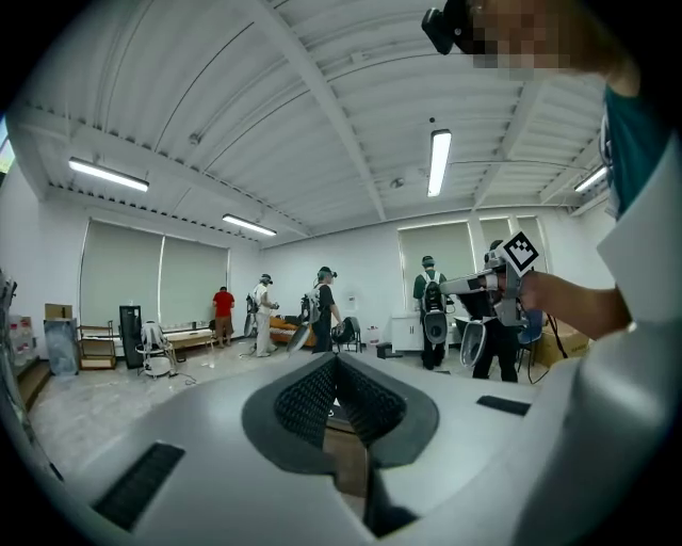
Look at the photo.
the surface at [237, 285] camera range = 4.37 m.
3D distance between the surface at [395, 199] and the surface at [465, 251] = 1.99 m.
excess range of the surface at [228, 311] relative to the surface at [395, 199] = 0.49 m.
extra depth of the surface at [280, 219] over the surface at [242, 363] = 0.72 m.
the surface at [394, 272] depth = 3.57 m.
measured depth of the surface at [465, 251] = 3.12 m.
